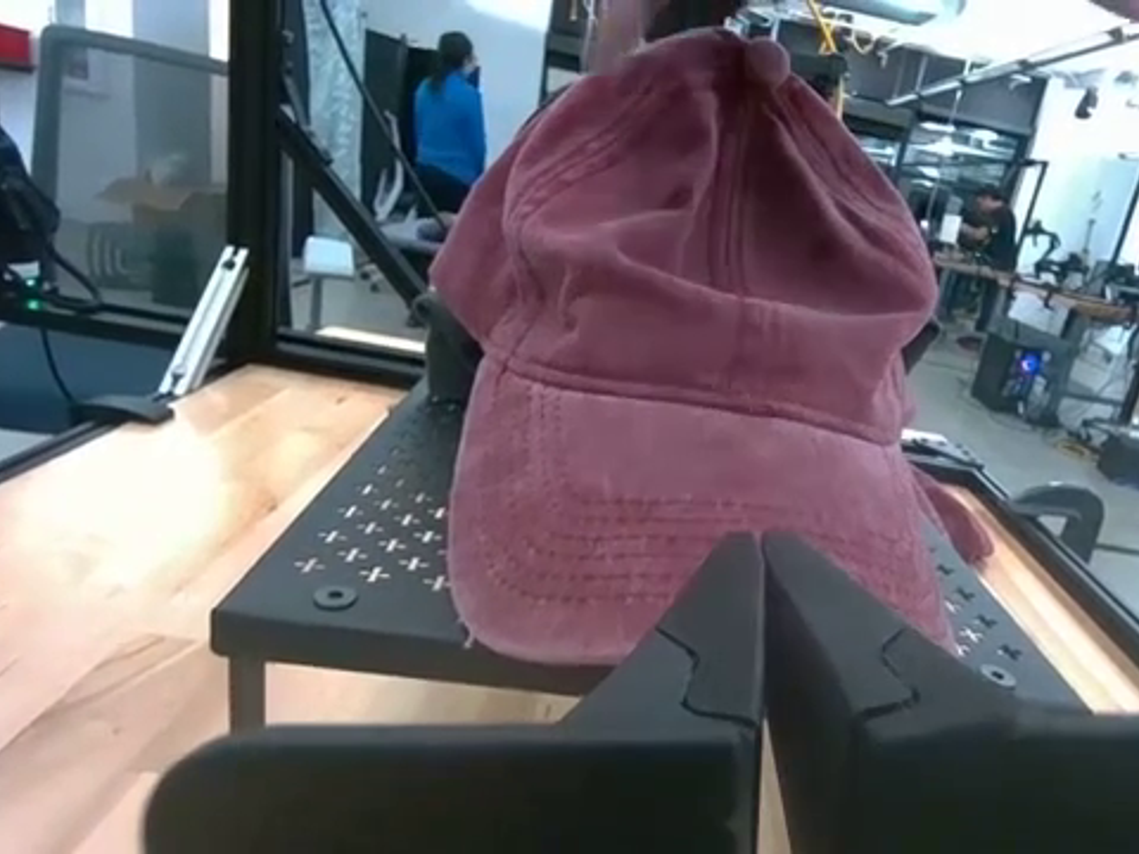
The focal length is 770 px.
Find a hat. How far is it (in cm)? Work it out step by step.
Location: (684, 276)
Endpoints: (483, 358), (919, 330)
Size in pixels = sqrt((919 - 483)^2 + (358 - 330)^2) = 437 px
Actual size: about 13.4 cm
Distance from the camera = focal length * actual size / size in pixels = 770 * 13.4 / 437 = 23.6 cm
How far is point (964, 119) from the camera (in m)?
5.42
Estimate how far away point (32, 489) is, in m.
0.45
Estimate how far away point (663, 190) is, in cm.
23.5
